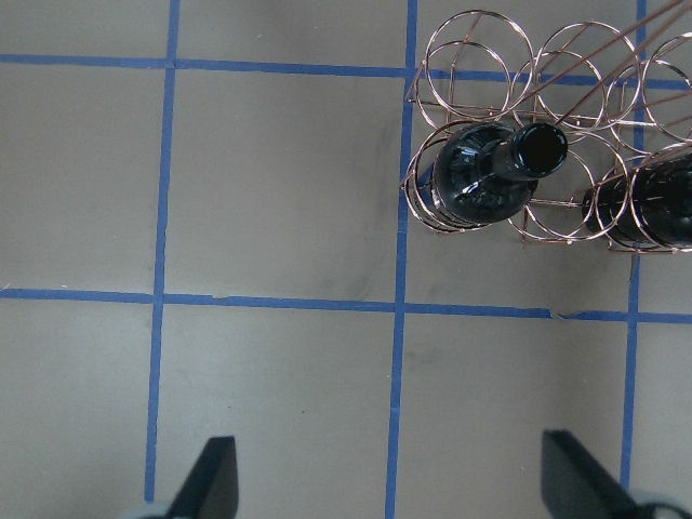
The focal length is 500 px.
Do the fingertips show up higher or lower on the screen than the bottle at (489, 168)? Lower.
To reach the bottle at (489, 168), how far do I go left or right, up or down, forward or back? Right 7 cm, up 10 cm and forward 16 cm.
